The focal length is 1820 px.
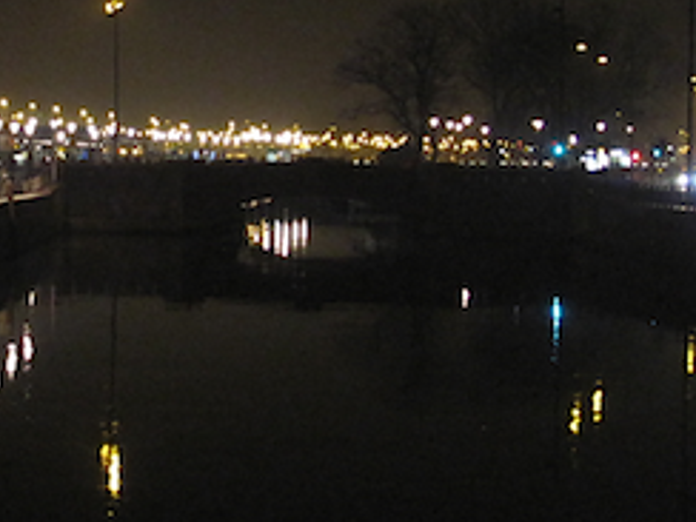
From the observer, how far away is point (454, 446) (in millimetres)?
27919

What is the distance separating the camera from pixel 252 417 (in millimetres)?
30296

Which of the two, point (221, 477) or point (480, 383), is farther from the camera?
point (480, 383)

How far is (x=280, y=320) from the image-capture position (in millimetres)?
47689

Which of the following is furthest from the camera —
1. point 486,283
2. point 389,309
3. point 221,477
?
point 486,283

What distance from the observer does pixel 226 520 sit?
2176 cm

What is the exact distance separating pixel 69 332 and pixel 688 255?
2396cm

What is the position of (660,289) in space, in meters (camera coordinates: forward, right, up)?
(58.25, 9.61, -0.86)

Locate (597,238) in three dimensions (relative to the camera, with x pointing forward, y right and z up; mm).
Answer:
(79144, 10489, 1000)

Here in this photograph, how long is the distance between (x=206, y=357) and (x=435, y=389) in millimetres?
6239

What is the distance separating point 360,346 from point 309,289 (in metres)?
17.2

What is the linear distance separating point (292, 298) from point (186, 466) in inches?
1178

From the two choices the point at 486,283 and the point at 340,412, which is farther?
the point at 486,283

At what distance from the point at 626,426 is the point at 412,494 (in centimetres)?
744

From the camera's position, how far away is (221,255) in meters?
75.0

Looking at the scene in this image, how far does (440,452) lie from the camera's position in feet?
89.9

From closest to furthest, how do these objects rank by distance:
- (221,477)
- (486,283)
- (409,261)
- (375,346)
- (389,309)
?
(221,477), (375,346), (389,309), (486,283), (409,261)

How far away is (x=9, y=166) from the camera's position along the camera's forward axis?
251 feet

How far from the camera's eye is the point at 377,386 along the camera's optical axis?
34770mm

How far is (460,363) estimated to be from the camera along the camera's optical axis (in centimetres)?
3876

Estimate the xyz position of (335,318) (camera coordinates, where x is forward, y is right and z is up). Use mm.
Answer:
(48898, -363, -1516)

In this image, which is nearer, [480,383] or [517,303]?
[480,383]

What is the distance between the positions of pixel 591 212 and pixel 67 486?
59.4 meters
